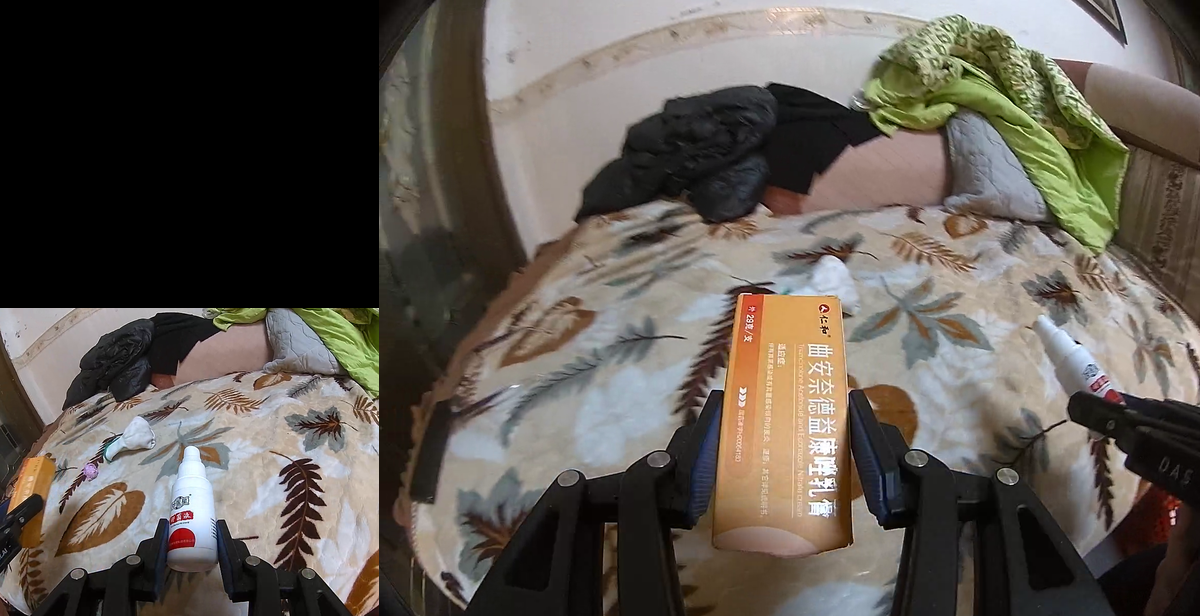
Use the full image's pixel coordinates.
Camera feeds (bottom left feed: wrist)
Question: Work out how far the blanket at pixel (x=301, y=436) is from the camera's viewpoint. In mm, please.
Answer: About 263mm

Question: Work out how far the bottle at pixel (x=190, y=509) is from the camera's viewpoint. In mm, please.
Answer: About 106mm

Question: Give me the range from the camera to pixel (x=169, y=374). In mm, please.
Answer: About 649mm

Question: What's the depth of pixel (x=233, y=409) in this frame in mm?
Answer: About 382mm

Question: So how far away from us is pixel (x=167, y=376) in this picture in mm?
Answer: About 657mm

